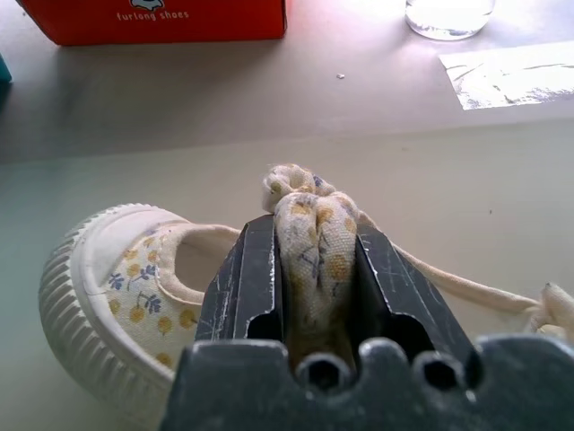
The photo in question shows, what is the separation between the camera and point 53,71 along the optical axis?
0.809 feet

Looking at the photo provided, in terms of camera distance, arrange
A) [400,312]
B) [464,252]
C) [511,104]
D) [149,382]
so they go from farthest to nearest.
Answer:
[511,104], [464,252], [149,382], [400,312]

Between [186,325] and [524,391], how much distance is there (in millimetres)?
84

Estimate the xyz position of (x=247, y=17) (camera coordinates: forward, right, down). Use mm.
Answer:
(240, -24, -135)

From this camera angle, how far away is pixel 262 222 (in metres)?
0.091

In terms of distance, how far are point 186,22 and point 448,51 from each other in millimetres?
178

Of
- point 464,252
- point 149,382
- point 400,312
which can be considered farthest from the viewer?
point 464,252

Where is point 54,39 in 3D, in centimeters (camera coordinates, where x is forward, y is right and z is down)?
(25.8, -16.7, -12.9)

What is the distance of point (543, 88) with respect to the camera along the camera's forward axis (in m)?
0.204

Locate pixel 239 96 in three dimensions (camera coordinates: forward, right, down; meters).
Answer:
(0.219, -0.026, -0.073)

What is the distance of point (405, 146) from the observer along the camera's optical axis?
0.183m

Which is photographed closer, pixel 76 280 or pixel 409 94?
pixel 76 280

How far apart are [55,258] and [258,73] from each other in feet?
0.544

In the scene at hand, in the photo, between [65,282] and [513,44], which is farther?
[513,44]

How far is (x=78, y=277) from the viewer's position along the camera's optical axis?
114 millimetres

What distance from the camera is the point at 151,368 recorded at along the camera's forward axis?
10.1 cm

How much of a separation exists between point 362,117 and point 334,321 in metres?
0.151

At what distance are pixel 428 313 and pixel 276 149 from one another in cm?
13.9

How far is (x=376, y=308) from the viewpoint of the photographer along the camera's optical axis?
6.5 cm

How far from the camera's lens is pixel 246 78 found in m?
0.229

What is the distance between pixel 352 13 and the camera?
0.263 metres

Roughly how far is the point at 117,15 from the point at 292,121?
14.9 cm

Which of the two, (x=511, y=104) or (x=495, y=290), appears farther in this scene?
(x=511, y=104)
